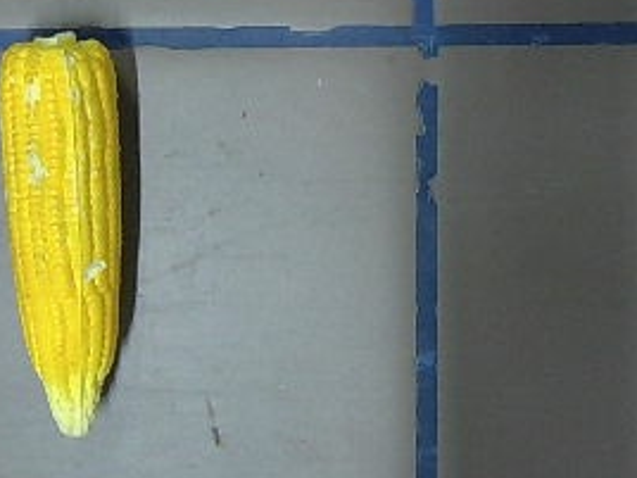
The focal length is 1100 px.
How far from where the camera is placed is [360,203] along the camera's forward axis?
20.59 inches

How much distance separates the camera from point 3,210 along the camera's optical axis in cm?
53.0

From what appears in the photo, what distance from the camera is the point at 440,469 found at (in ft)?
1.815

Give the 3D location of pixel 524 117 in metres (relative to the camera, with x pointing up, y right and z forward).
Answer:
(0.057, 0.096, 0.510)

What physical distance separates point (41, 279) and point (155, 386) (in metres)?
0.089

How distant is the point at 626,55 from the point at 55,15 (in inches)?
10.47

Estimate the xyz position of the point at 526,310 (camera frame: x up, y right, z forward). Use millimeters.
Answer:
(-34, 100, 533)

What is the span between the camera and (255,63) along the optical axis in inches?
20.02

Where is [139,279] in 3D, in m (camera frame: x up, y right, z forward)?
(-0.019, -0.086, 0.536)

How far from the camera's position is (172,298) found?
0.538 meters

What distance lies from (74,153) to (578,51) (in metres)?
0.233

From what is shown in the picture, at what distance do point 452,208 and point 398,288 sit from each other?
0.047 m

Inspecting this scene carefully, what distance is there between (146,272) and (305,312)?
0.079 meters

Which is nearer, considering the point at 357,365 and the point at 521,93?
the point at 521,93

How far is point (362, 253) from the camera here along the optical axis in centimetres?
52.9

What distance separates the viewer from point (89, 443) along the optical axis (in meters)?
0.557

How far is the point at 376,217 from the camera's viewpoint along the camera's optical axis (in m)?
0.524

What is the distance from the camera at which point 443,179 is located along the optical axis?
51.9cm

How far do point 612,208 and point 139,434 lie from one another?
0.833 ft
